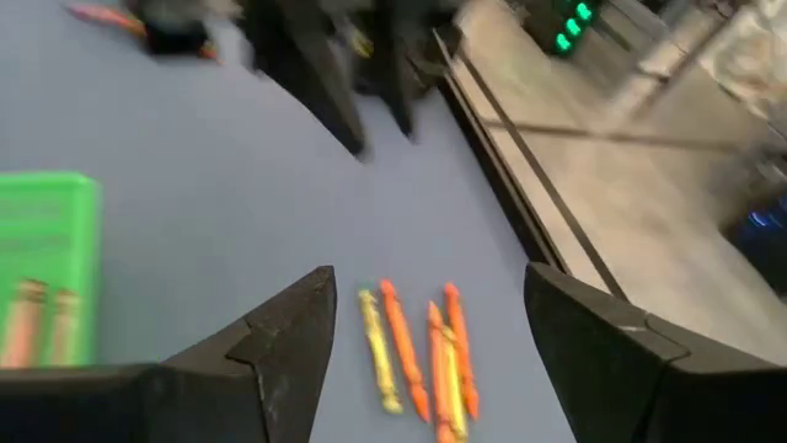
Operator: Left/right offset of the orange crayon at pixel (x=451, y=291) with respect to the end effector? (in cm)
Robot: right: 3.5 centimetres
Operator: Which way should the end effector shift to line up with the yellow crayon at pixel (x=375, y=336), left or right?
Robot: left
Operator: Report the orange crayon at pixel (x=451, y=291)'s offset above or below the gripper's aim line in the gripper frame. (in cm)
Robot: down: 10.2 centimetres
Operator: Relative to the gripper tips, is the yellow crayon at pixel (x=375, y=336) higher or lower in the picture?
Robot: lower
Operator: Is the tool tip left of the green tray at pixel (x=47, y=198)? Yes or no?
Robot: no
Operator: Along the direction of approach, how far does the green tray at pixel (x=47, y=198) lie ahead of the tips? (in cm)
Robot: 10.0 centimetres
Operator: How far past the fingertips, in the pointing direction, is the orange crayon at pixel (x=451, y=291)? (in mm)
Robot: 170 millimetres
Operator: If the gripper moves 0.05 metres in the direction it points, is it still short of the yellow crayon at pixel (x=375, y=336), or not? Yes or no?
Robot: yes
